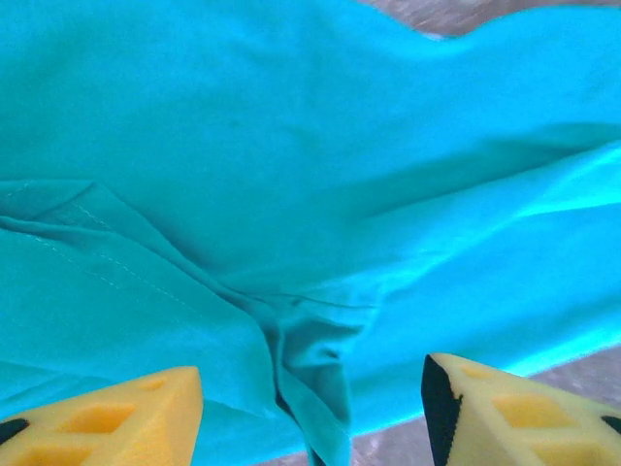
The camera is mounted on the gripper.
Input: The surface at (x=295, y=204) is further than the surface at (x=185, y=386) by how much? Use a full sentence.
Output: The surface at (x=295, y=204) is more remote from the camera than the surface at (x=185, y=386) by 7.0 cm.
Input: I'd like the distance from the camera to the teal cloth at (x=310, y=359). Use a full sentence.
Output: From where the picture was taken, the teal cloth at (x=310, y=359) is about 15.5 cm away.
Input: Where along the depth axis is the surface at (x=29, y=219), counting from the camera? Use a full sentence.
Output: The camera is separated from the surface at (x=29, y=219) by 12.9 cm.
